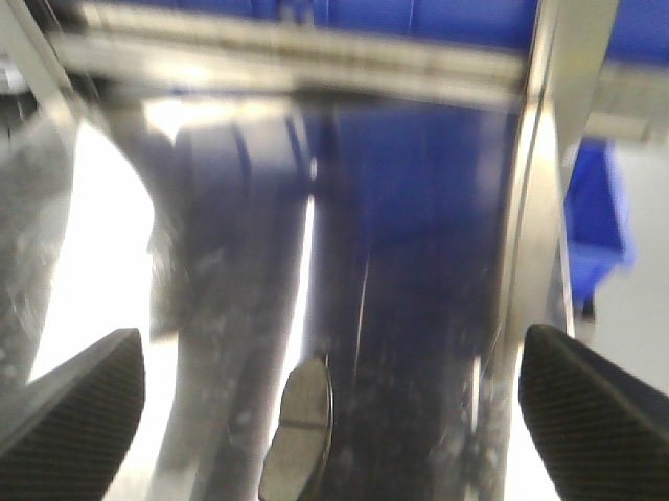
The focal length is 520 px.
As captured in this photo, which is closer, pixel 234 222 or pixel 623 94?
pixel 234 222

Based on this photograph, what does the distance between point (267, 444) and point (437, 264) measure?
188 millimetres

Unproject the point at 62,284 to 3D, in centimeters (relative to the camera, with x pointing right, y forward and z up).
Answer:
(-23.9, 45.9, -4.4)

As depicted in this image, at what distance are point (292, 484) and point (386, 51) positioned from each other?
463mm

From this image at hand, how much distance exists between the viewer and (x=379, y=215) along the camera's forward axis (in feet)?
1.525

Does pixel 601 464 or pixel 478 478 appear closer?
pixel 601 464

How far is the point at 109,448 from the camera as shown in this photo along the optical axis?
97mm

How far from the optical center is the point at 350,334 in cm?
38.8

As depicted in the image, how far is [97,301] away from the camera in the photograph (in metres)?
0.441

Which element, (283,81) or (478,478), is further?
(283,81)

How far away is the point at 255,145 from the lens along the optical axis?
0.561 m

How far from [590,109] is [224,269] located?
411mm

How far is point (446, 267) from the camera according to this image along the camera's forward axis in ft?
1.367

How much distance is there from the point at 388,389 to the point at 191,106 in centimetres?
43.3

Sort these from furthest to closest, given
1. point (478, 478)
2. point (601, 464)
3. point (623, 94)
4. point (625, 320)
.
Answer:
point (625, 320)
point (623, 94)
point (478, 478)
point (601, 464)

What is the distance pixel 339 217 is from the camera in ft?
1.544

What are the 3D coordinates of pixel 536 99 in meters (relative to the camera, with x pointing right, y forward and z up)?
(0.213, 0.544, 0.141)

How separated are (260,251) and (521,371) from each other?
357 millimetres

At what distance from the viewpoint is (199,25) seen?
626 mm

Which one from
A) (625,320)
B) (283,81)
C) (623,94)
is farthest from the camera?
(625,320)

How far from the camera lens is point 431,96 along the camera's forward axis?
1.896ft

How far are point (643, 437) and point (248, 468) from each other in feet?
0.996

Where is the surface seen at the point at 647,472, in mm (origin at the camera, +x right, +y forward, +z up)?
(43, 71, -33)
